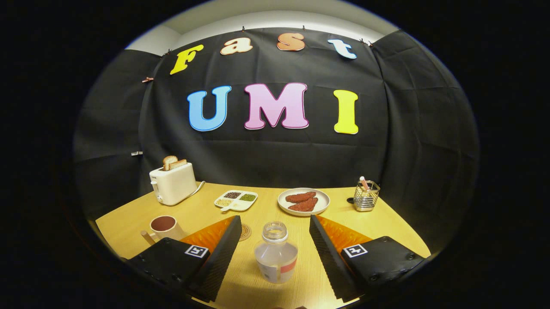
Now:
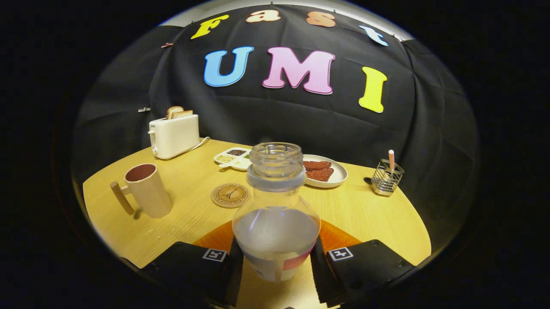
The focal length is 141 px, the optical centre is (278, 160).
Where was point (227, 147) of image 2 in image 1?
[223, 191]
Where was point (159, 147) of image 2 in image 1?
[164, 196]
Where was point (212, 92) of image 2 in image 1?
[200, 136]
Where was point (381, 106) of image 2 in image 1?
[356, 126]
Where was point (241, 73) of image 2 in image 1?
[223, 116]
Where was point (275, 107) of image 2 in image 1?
[259, 147]
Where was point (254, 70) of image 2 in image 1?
[234, 111]
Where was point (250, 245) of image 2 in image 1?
[261, 264]
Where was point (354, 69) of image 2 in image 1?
[326, 95]
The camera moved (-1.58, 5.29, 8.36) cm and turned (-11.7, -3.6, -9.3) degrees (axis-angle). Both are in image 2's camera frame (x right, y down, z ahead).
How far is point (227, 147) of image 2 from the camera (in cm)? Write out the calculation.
Match in image 1: (223, 191)
Lens distortion: too large to triangulate
Depth ≈ 62.4 cm
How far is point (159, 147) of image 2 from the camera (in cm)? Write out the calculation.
Match in image 1: (164, 196)
Lens distortion: too large to triangulate
Depth ≈ 38.7 cm
